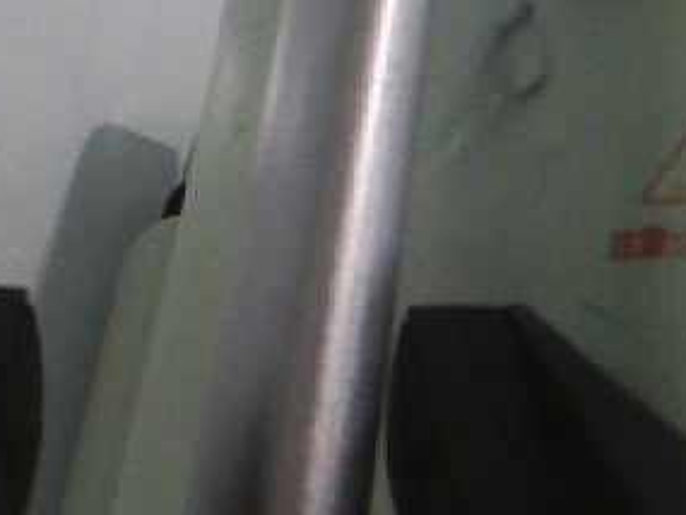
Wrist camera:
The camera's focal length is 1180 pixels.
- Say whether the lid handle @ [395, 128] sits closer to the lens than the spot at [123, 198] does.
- Yes.
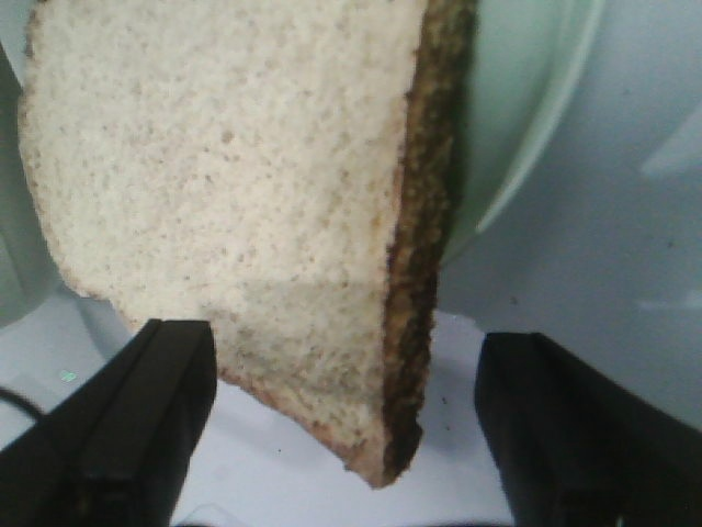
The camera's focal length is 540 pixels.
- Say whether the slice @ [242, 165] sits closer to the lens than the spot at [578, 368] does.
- No.
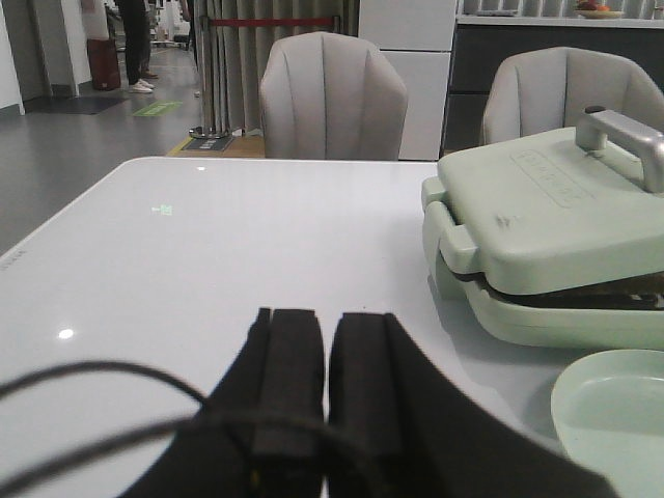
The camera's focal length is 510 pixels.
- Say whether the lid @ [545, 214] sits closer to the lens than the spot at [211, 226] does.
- Yes.
